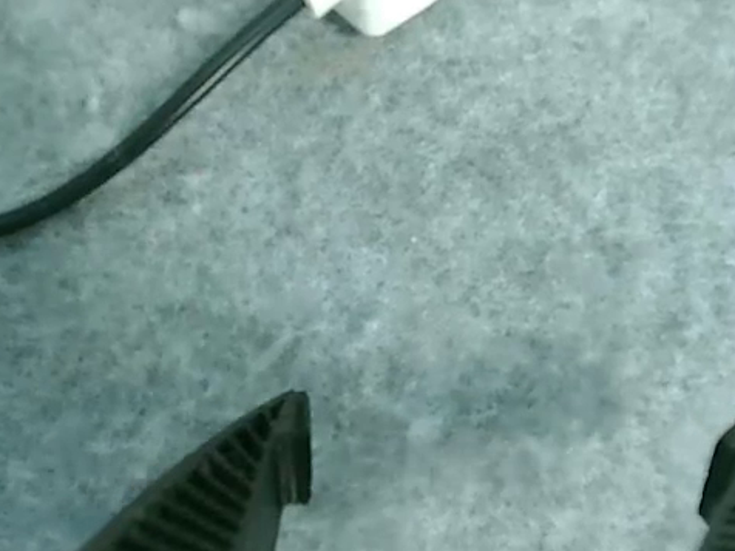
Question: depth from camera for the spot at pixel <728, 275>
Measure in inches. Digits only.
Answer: 5.7

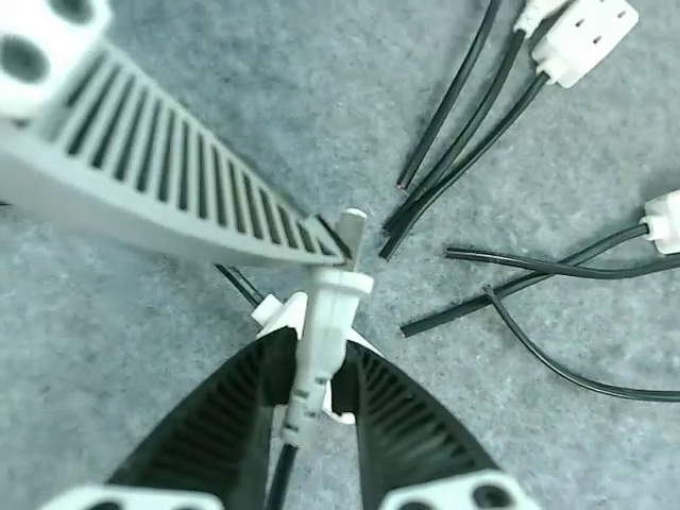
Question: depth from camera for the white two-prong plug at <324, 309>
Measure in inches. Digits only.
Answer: 4.4

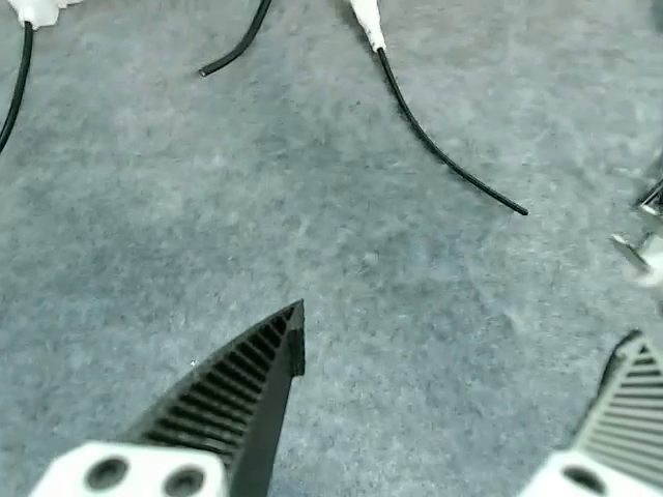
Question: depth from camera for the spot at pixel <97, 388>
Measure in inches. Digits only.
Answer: 9.7

